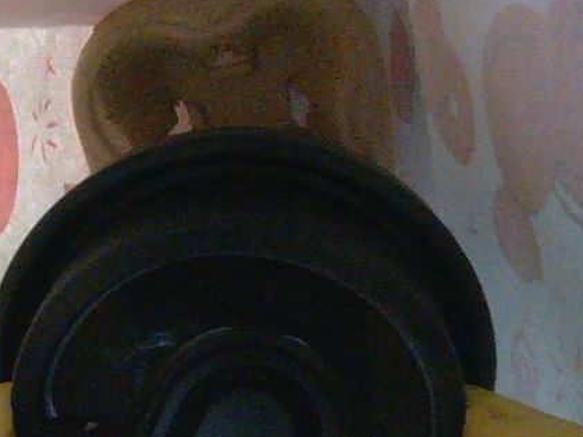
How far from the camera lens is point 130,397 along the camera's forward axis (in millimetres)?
75

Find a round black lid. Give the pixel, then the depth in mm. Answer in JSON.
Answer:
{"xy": [246, 324], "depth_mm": 74}

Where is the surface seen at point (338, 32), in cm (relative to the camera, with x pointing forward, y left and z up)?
(13.7, -1.1, 4.6)

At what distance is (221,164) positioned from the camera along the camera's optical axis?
0.082 metres

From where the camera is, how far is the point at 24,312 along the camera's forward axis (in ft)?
0.273

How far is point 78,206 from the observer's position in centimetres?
7.9

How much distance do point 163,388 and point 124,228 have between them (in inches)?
0.89

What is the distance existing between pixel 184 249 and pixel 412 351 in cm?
3.4

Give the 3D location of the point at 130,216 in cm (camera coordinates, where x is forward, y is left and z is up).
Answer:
(7.7, 2.3, 0.0)

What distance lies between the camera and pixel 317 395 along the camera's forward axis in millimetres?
75

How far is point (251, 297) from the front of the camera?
74 millimetres

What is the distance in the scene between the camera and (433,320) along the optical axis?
0.075m

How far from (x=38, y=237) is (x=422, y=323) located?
0.189 ft

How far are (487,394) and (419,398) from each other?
0.017 metres

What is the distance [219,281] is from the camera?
73 millimetres

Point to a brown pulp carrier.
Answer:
[233,61]
